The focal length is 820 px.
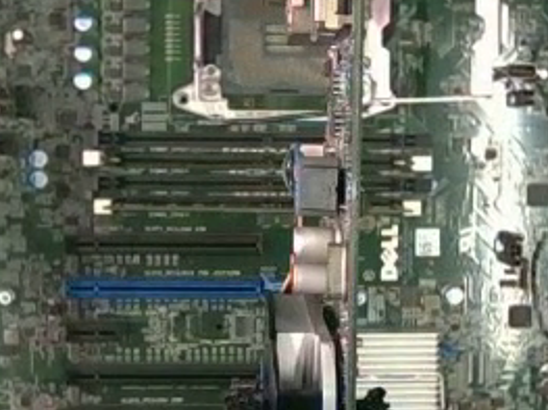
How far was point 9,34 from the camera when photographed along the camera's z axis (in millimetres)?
372

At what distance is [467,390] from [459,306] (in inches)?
1.59

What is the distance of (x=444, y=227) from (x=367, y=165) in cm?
4.7

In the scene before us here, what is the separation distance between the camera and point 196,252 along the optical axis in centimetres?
38.2

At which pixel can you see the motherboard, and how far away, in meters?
[151, 82], 0.377 meters

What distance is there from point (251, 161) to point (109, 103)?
0.071m

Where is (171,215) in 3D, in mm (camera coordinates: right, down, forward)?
(-47, 5, 381)

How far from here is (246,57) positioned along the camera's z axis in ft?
1.234

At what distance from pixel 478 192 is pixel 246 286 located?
0.117 m

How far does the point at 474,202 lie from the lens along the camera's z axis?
386mm

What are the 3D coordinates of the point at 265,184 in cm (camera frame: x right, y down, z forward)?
(-0.4, -1.0, 38.1)

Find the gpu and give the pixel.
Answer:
(328, 188)

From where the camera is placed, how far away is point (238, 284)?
38.3 centimetres

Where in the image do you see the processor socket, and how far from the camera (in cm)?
[230,40], 37.5 cm

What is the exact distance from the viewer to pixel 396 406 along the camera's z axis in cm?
38.7

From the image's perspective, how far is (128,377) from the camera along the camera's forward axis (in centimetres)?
38.6

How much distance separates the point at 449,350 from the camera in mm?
390
